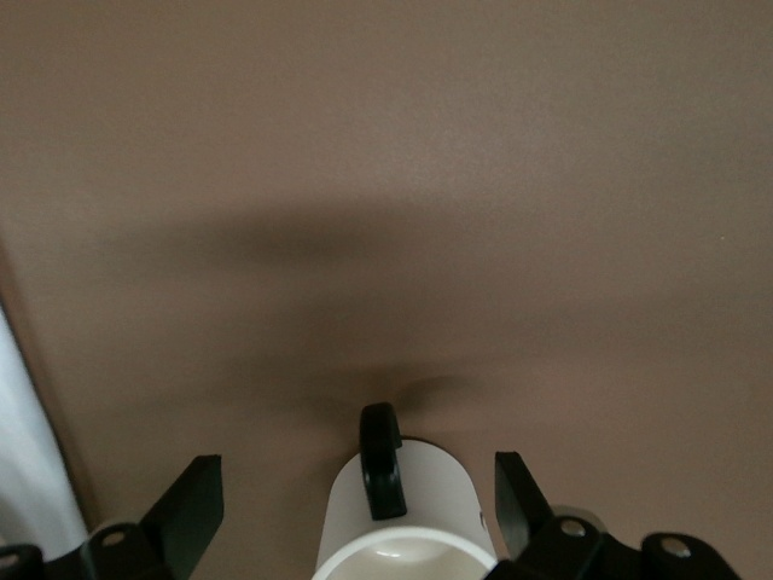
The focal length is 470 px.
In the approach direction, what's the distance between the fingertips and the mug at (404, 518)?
3.8 cm.

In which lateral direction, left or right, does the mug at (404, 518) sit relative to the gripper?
Right.

